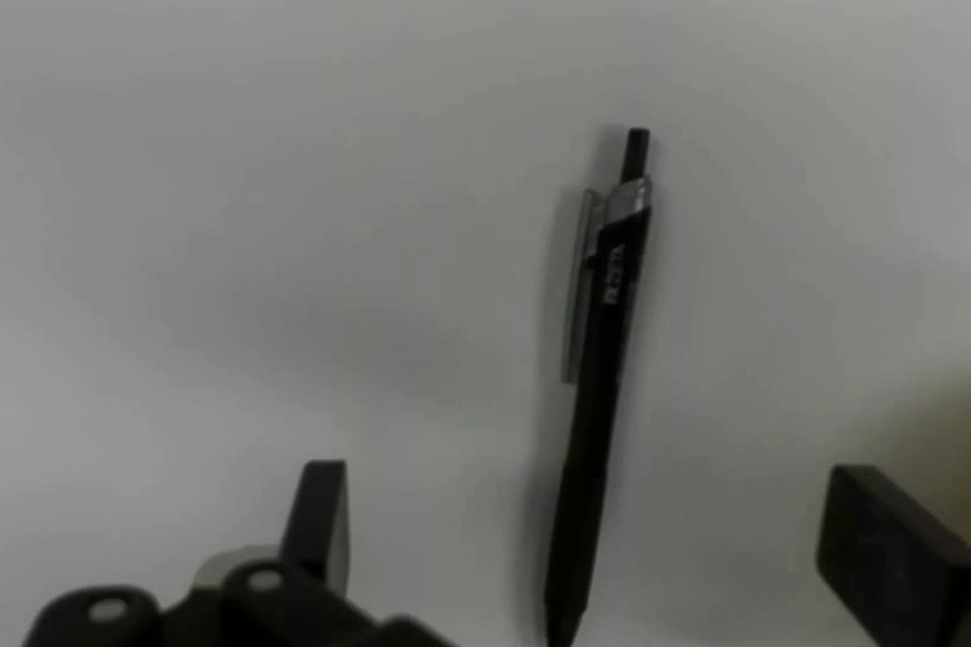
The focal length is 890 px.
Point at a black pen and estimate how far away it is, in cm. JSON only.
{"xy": [616, 217], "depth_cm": 20.2}
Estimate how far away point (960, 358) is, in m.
0.21
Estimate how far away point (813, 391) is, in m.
0.22
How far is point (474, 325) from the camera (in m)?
0.22
